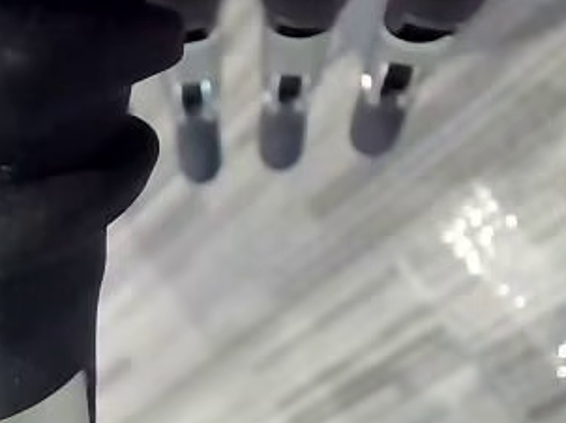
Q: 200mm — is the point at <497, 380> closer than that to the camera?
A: no
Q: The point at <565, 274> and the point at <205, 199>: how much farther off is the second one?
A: about 155mm
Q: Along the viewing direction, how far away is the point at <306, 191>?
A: about 647mm
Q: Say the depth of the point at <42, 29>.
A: about 47mm
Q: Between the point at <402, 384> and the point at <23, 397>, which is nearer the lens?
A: the point at <23, 397>
